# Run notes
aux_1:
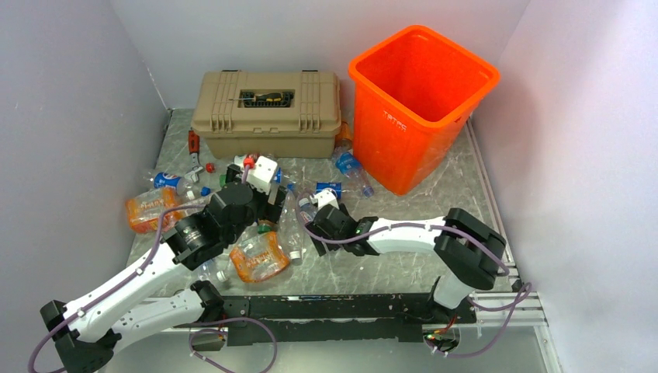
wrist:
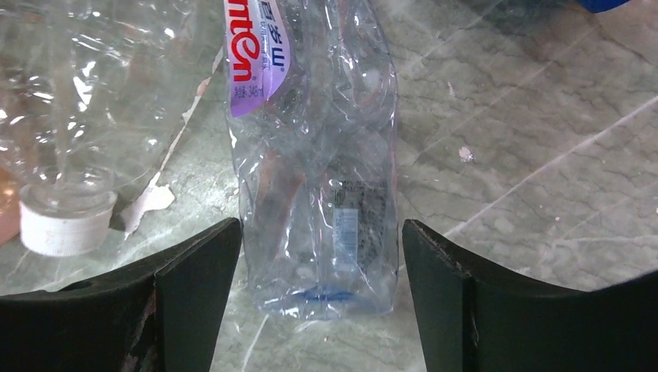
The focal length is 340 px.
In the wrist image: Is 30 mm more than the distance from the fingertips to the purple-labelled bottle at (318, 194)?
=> yes
